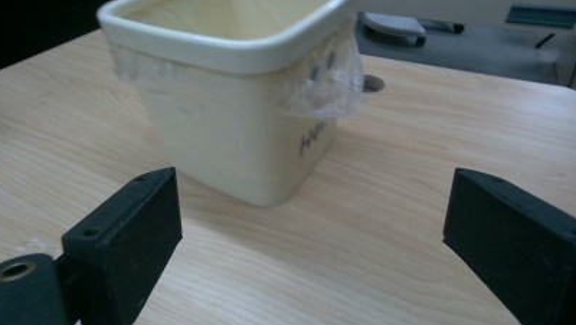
how far away is the tub at (232, 97) from the camera in this shot
A: 694 mm
B: 194 mm
C: 102 mm
D: 367 mm
Answer:
B
how far away is the spot at pixel (569, 140) from the camera in this shot
A: 321 mm
B: 686 mm
Answer:
A
how far away is the spot at pixel (481, 237) from the camera in this shot
A: 82 mm
B: 20 mm
C: 41 mm
Answer:
A
